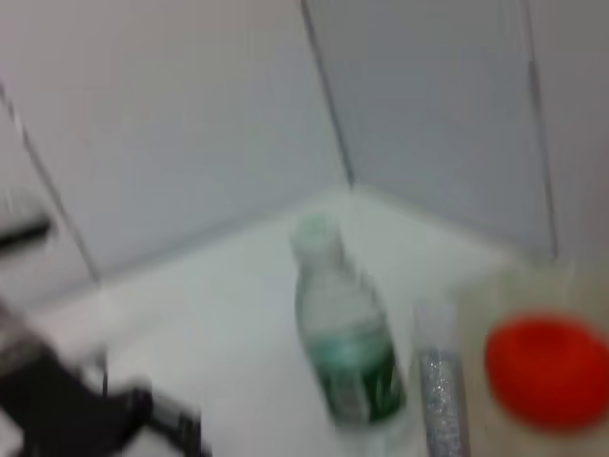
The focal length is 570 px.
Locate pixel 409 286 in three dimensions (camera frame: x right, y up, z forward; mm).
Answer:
(98, -56, 574)

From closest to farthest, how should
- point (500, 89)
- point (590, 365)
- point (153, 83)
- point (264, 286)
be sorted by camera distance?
point (590, 365) < point (500, 89) < point (264, 286) < point (153, 83)

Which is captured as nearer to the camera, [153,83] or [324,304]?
[324,304]

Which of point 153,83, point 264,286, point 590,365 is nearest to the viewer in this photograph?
point 590,365

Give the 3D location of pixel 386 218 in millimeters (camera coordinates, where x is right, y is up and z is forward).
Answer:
(97, 15, 738)

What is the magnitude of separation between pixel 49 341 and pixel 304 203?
387 mm

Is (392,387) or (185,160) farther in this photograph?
(185,160)

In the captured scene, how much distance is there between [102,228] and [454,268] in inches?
18.48

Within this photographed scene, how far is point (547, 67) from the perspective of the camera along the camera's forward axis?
457mm

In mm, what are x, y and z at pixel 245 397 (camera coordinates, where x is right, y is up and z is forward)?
(-54, -138, 478)

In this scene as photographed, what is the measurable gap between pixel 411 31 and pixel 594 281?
30.8cm

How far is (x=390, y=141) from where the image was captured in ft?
2.404

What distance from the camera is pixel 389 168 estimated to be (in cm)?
76.8

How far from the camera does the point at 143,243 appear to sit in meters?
0.806

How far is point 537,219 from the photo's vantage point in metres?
0.549

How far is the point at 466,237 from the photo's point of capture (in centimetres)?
64.0

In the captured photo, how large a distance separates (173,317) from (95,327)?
3.87 inches

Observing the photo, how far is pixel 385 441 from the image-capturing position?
39.6cm

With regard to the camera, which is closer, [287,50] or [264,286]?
[264,286]

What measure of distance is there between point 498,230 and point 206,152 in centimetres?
40.3

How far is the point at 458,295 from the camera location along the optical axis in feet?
1.479

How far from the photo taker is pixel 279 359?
1.691ft

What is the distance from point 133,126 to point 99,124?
0.135ft
